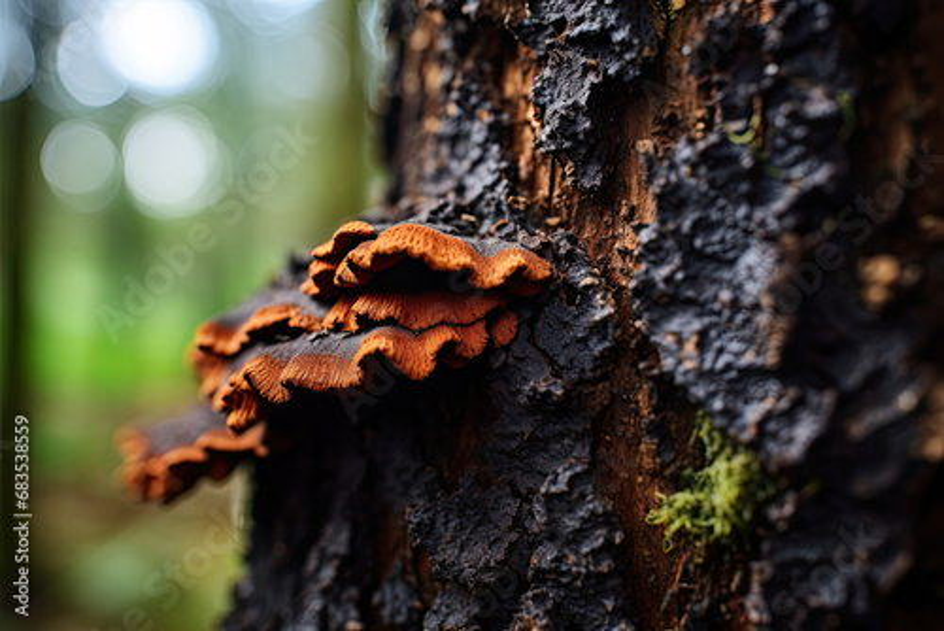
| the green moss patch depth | 8.0 inches |
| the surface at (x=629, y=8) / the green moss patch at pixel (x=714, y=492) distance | 6.0 inches |
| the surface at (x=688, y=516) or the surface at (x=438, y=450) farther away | the surface at (x=438, y=450) |
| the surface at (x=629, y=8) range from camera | 8.5 inches |
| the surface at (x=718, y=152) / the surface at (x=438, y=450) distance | 5.7 inches |
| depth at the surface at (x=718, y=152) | 7.5 inches |
